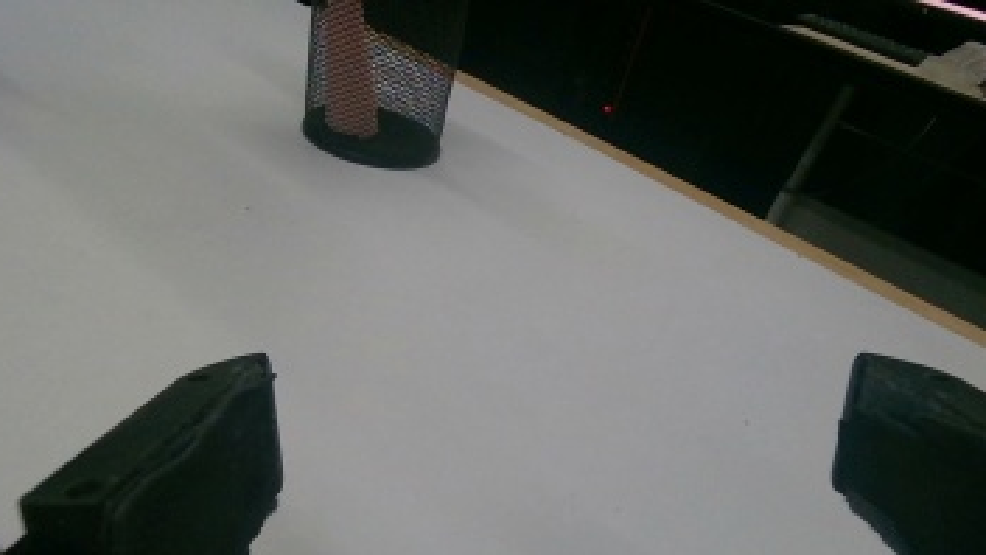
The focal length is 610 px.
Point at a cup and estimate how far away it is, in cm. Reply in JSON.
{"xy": [382, 85], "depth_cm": 32.1}
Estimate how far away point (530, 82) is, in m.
1.66
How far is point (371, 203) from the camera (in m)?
0.31
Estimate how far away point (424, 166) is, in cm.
36.2
